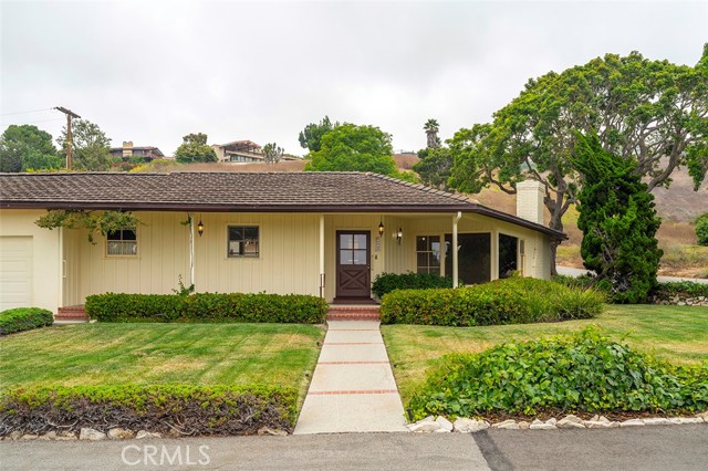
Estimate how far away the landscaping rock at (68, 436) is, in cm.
506.2
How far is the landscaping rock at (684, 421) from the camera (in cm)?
527.3
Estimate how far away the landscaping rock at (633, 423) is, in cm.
523.4
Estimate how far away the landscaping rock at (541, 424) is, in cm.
518.4
